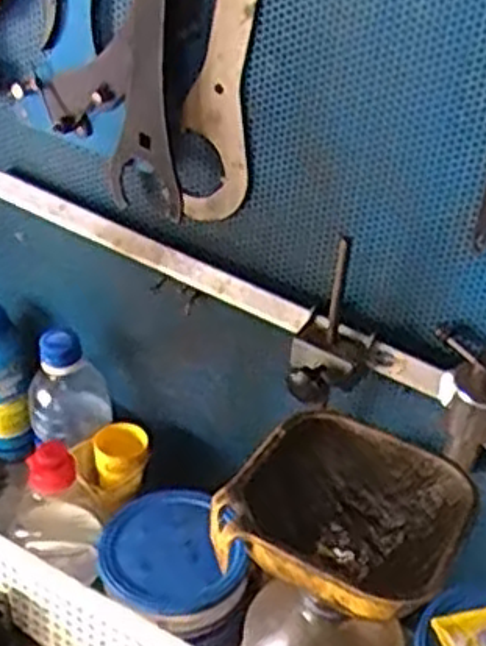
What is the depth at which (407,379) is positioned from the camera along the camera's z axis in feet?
1.81

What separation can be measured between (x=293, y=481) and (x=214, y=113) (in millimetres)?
245

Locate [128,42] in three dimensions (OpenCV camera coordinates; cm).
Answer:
(-6.9, -16.9, 54.9)

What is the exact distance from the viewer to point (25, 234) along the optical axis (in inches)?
27.58

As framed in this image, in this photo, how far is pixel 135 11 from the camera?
20.66 inches

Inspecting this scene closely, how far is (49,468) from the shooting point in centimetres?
60.9

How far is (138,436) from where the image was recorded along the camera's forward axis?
0.71 metres

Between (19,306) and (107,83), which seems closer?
(107,83)

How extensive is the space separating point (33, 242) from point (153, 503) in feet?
0.72

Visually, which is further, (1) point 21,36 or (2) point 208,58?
(1) point 21,36

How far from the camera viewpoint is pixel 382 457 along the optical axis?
0.42 meters

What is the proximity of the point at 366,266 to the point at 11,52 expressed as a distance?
278 mm

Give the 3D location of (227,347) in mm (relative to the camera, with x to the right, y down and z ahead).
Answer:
(-11, 17, 657)

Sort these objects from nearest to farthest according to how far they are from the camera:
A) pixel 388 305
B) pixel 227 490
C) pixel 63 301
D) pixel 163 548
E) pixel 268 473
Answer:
pixel 227 490 < pixel 268 473 < pixel 388 305 < pixel 163 548 < pixel 63 301

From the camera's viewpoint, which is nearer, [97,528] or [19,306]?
[97,528]

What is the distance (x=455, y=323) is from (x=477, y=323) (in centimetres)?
1.3

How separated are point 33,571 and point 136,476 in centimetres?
10.0

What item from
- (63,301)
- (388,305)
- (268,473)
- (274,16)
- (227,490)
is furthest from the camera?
(63,301)

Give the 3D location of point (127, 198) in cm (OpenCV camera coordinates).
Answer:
(-7.8, -8.4, 61.4)

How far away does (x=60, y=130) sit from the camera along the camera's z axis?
601mm

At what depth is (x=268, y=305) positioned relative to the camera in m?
0.60

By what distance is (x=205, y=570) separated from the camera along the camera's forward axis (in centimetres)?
61.4

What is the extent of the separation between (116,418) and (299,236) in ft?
0.78
